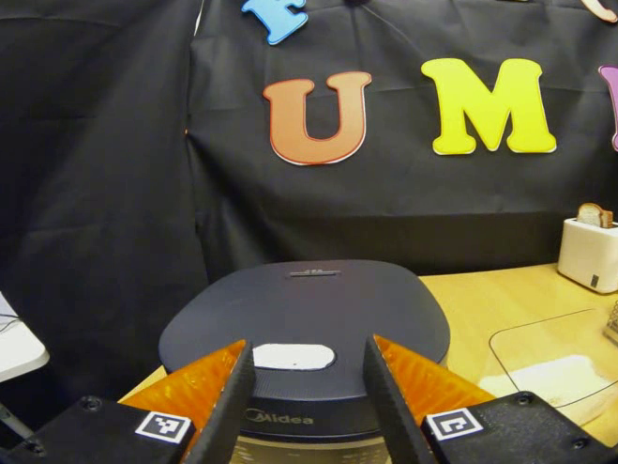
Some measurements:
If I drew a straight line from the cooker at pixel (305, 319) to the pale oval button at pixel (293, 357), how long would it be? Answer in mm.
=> 45 millimetres
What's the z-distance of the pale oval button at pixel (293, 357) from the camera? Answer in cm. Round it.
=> 15 centimetres
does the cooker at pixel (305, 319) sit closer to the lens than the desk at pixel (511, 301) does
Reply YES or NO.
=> YES
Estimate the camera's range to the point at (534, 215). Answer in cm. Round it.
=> 60 centimetres
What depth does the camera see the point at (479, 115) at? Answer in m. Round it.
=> 0.59 metres
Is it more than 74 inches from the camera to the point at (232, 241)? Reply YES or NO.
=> NO
